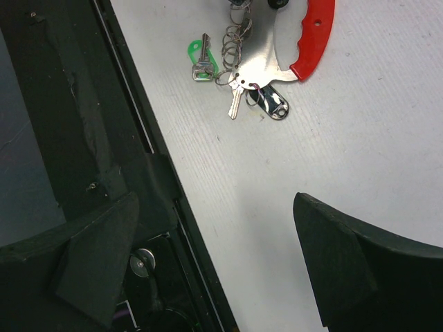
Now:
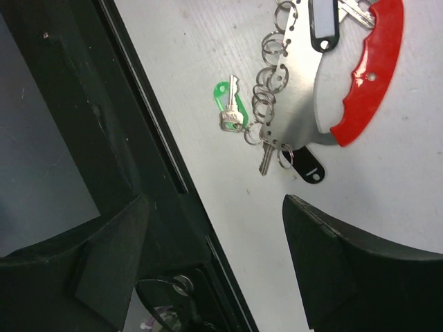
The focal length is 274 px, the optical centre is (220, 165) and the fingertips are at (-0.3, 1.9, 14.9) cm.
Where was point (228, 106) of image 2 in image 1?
[200, 58]
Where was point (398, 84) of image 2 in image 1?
[337, 29]
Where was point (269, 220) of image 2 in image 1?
[240, 167]
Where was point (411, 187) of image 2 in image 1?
[364, 111]
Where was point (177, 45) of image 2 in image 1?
[157, 16]
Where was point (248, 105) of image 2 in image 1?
[218, 57]
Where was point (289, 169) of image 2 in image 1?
[256, 109]
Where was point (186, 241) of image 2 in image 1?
[150, 207]
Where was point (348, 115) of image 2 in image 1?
[303, 54]
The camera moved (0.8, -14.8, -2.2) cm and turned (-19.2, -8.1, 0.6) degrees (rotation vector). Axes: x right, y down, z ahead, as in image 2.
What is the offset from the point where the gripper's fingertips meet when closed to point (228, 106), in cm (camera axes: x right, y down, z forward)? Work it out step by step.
Same point in image 1: (200, 58)
Lens distortion: small
Corrected for the turn = (200, 58) rotated by (19.2, 8.1, -0.6) degrees = (237, -69)
Shift in y = -69 − 106 = -175 px
Pixels from centre = -69 − 165 = -234 px
Depth = (focal length × move down − pixels from centre × move ahead) / shift = (274 × (-14.8) − (-234) × (-2.2)) / (-175) = (-4055.2 − 514.8) / (-175) = -4570 / (-175) = 26.1 cm
Right of the camera = (x − centre x) × depth / focal length = (228 − 220) × 26.1 / 274 = 0.8 cm
Down from the camera = (y − centre y) × depth / focal length = (106 − 165) × 26.1 / 274 = -5.6 cm
Offset = (right, down, depth) − fingertips = (0.8, -5.6, 26.1) − (-0.3, 1.9, 14.9) = (1.1, -7.5, 11.2) cm
If I closed now, would that point be between the fingertips? no
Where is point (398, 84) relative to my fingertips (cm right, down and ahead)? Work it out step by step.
Same point in image 1: (337, 29)
Lens distortion: small
Corrected for the turn = (337, 29) rotated by (19.2, 8.1, -0.6) degrees = (429, -139)
Shift in y = -139 − 84 = -223 px
Pixels from centre = -139 − 165 = -304 px
Depth = (focal length × move down − pixels from centre × move ahead) / shift = (274 × (-14.8) − (-304) × (-2.2)) / (-223) = (-4055.2 − 668.8) / (-223) = -4724 / (-223) = 21.2 cm
Right of the camera ≈ 14.0 cm
Down from the camera ≈ -6.4 cm
Offset = (right, down, depth) − fingertips = (14.0, -6.4, 21.2) − (-0.3, 1.9, 14.9) = (14.3, -8.3, 6.3) cm
If I closed now, would that point be between the fingertips? no
